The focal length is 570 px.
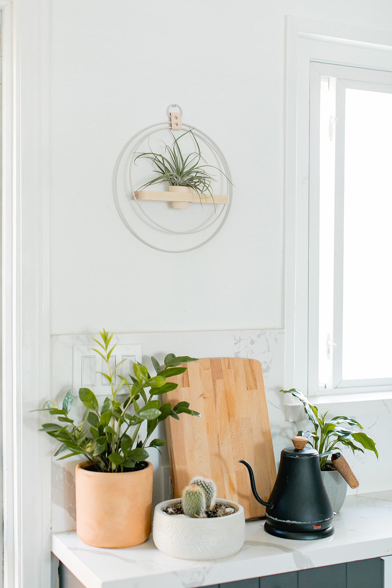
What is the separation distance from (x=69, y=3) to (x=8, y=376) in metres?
0.93

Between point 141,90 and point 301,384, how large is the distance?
0.95 meters

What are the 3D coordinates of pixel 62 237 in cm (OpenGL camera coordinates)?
(-33, 14, -139)

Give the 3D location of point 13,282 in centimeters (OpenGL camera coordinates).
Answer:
(-44, 3, -136)

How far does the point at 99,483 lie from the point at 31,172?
0.74 metres

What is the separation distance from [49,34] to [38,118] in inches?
8.2

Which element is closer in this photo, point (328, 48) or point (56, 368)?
point (56, 368)

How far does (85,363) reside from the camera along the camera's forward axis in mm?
1397

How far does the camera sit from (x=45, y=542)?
1371mm

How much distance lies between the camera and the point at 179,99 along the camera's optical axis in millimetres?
1502

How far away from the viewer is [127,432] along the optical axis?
144cm

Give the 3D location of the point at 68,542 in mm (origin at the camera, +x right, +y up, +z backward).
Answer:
(-297, -577, -1317)

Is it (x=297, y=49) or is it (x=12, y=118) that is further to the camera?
(x=297, y=49)

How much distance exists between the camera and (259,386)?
1.55m

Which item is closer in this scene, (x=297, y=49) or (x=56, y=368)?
(x=56, y=368)

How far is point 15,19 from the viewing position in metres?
1.37

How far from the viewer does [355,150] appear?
180 centimetres

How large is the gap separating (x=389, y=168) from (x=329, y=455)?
0.93m

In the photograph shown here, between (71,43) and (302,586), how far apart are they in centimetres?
138

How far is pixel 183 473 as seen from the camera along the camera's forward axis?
1.41m

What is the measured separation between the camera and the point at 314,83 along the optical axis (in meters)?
1.72
